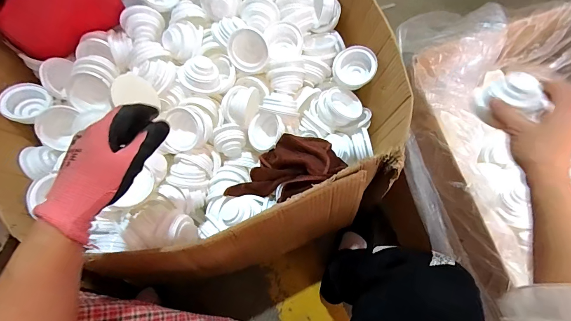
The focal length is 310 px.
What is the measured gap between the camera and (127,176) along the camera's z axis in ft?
0.975

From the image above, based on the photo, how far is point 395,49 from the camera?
52.3 cm

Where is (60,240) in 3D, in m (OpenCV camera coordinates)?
(-0.195, 0.070, 0.264)

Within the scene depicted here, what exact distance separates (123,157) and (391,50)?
0.451 m

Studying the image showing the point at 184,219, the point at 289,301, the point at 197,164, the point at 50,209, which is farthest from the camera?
the point at 289,301

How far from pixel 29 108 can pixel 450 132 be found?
70.7 cm

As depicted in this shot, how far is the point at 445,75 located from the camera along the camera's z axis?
0.530 metres

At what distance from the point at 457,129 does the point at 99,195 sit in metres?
0.502

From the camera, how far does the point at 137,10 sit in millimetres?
548

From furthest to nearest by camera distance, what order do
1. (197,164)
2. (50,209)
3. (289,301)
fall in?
1. (289,301)
2. (197,164)
3. (50,209)

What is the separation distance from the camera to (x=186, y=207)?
52.9 cm

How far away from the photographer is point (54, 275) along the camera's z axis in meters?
0.265

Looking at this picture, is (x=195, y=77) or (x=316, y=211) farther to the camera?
(x=195, y=77)

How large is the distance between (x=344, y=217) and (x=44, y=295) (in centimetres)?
42.7

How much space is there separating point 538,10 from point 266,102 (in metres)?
0.529

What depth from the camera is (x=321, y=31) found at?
0.626 meters

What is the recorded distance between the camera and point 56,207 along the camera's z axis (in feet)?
0.876

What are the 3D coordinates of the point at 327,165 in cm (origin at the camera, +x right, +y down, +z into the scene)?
(6.5, 0.8, 47.3)

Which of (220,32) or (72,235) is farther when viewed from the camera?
(220,32)

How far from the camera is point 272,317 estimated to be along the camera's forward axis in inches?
28.65

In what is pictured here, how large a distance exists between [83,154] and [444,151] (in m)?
0.494

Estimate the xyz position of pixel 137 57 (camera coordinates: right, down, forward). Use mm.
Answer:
(-255, -178, 541)

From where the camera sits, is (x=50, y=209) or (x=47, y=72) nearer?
(x=50, y=209)
